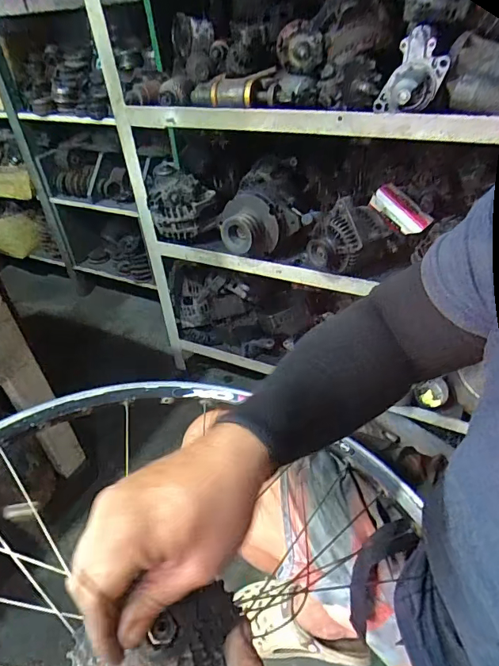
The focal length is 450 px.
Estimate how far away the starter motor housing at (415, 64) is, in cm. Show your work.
Opposite edges: (427, 25), (388, 113)
Actual size ≈ 15.2 cm
Size in pixels = √((427 - 388)² + (113 - 25)²) = 96 px
Depth = focal length × actual size / size in pixels = 450 × 15.2 / 96 = 71.2 cm
